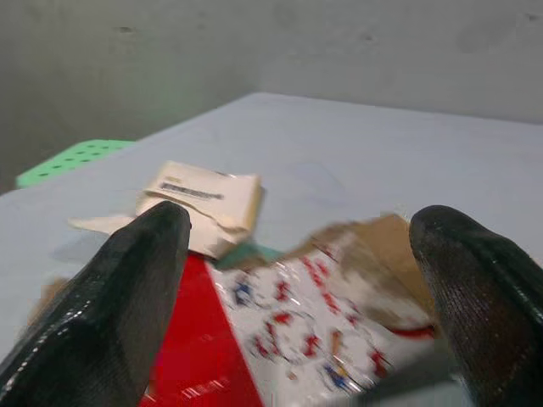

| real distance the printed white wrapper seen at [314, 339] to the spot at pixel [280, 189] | 0.192 meters |
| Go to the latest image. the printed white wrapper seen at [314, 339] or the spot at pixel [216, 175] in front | The printed white wrapper seen at [314, 339] |
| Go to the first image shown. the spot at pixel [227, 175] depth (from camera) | 0.335 meters |
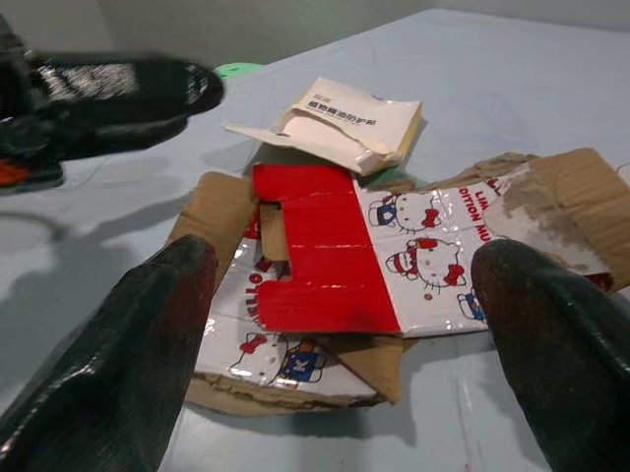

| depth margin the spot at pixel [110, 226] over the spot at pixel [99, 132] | 0.070 meters |
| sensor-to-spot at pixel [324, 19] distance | 0.827 meters |
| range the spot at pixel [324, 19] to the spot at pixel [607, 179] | 0.780 meters |
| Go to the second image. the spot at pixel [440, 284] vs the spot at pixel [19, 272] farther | The spot at pixel [19, 272] |
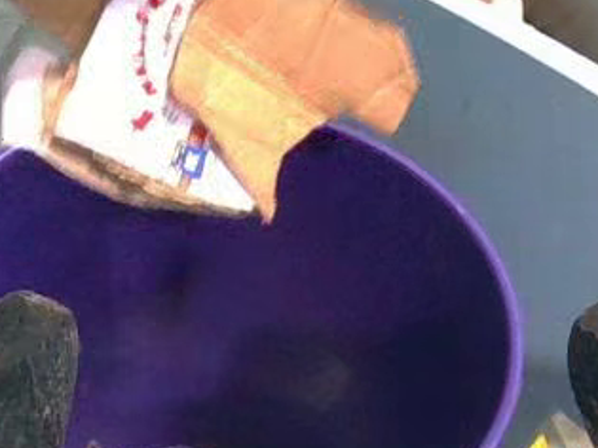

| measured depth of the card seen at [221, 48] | 0.339 meters |
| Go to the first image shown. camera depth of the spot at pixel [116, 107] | 0.914 meters |
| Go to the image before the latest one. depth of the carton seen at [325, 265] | 0.175 meters |
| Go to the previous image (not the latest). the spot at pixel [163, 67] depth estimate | 0.168 meters |
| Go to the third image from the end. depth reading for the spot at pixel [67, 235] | 0.270 meters |
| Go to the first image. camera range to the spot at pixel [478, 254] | 0.071 meters |
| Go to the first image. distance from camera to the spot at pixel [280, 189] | 0.344 meters |
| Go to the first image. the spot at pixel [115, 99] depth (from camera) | 0.904 meters |
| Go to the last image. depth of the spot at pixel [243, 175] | 0.357 meters |
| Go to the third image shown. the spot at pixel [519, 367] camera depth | 0.328 meters |
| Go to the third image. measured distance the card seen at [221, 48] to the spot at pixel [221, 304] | 0.234 meters |
